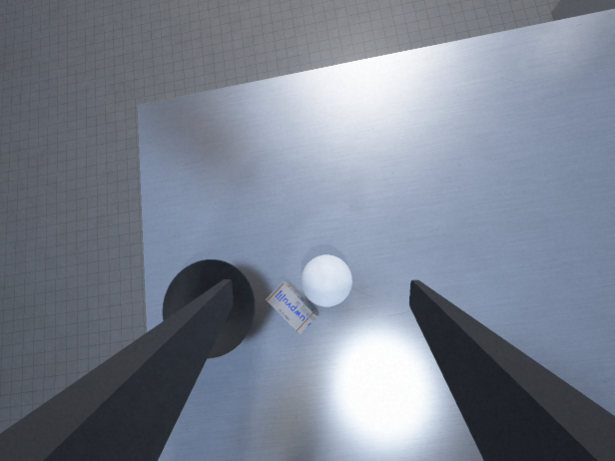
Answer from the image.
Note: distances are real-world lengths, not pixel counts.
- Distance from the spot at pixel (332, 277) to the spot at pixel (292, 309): 8 centimeters
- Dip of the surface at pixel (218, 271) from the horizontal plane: 49 deg
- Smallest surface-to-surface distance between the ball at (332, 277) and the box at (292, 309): 1 centimeter
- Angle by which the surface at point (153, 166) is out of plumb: 90 deg
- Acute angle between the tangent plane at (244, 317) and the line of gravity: 43 deg
